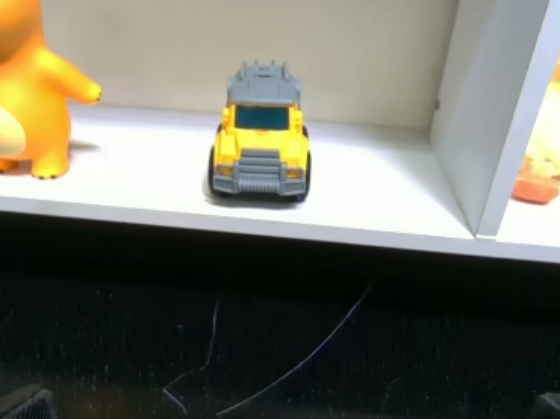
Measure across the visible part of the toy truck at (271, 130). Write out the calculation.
Real span ≈ 5.3 cm
Opposite edges: (219, 127), (306, 133)
Span in the image = √((306 − 219)² + (133 − 127)²) = 87 px
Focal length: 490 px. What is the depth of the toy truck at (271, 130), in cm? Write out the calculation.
Distance = focal length × real span ÷ span in the image = 490 × 5.3 ÷ 87 = 29.9 cm
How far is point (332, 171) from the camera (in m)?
0.364
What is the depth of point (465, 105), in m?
0.339
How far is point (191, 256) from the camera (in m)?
0.431
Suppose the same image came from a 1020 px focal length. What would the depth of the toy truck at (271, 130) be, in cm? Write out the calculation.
Distance = focal length × real span ÷ span in the image = 1020 × 5.3 ÷ 87 = 62.1 cm
